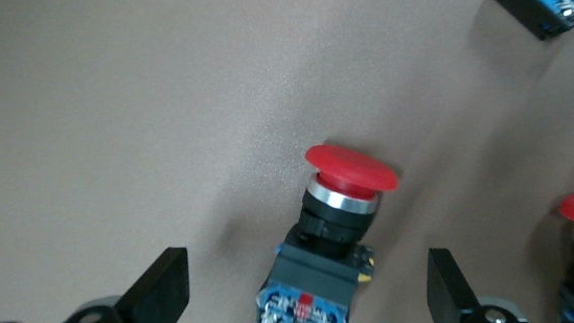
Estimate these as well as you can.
**Question:** From end to end, how long is the red button at column 348, row 172?
a: 3.6 centimeters
b: 6.4 centimeters
c: 2.0 centimeters
d: 11.5 centimeters
**Answer:** a

